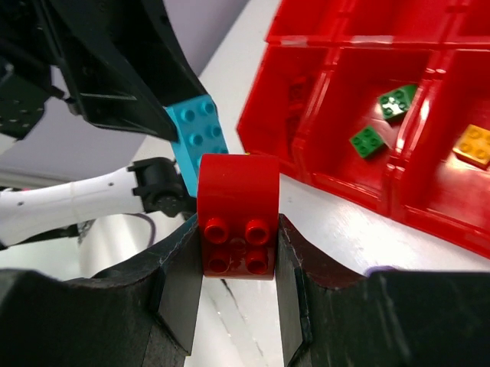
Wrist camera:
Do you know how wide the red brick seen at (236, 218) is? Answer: 3.2 cm
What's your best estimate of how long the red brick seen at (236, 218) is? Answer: 5.4 cm
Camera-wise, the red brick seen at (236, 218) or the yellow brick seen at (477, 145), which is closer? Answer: the red brick
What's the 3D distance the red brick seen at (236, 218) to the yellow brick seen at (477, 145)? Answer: 29.7 cm
